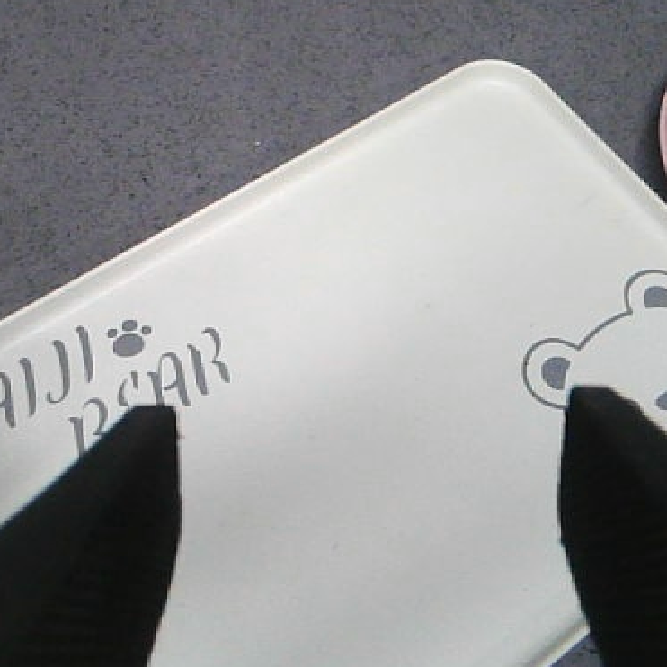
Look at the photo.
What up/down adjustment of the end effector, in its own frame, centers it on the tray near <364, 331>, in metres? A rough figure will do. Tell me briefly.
It's 0.13 m down.
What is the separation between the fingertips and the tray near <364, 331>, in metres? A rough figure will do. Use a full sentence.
Measured at the fingertips, my distance to the tray near <364, 331> is 0.31 m.
